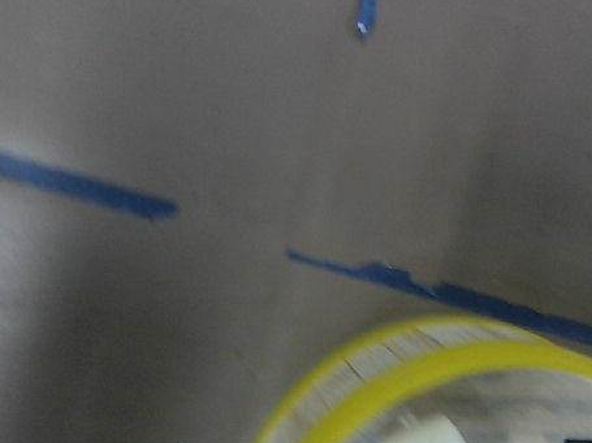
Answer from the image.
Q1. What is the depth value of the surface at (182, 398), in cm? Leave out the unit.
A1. 27.5

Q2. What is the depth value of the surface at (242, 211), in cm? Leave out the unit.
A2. 27.7

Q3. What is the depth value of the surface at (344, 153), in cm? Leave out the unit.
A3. 28.2

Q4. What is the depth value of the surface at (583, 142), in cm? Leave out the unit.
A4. 29.8

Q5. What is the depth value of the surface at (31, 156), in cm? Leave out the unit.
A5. 26.5

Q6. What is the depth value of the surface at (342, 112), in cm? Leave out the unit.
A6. 28.2

